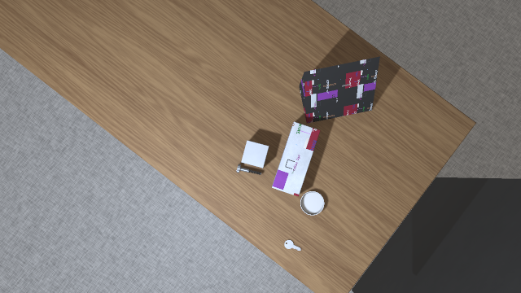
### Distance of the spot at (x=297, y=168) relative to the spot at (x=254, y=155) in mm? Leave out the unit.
99

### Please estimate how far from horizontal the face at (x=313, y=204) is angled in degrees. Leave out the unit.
0

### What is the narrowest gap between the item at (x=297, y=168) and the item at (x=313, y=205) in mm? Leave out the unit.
10

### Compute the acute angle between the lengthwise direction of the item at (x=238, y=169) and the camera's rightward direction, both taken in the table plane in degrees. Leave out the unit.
13

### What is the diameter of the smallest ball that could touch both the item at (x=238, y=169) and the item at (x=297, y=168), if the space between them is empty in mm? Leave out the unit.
32

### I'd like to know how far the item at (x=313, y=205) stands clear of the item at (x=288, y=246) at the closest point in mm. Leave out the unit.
71

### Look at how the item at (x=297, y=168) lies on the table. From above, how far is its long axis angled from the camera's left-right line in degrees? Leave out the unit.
71

